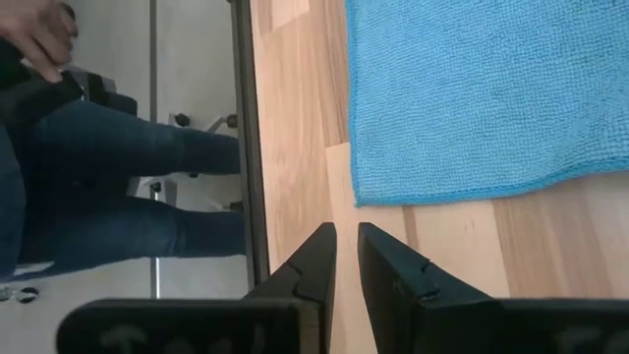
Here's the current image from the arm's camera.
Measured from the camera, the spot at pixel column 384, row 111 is 18.5 centimeters away.
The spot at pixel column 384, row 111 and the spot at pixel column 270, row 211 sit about 10.2 centimeters from each other.
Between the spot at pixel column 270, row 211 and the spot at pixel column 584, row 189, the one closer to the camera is the spot at pixel column 584, row 189.
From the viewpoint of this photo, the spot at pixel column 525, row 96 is 14.8 centimeters away.
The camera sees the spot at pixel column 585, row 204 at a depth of 13.3 centimeters.
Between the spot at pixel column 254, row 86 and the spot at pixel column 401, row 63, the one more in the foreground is the spot at pixel column 401, row 63.
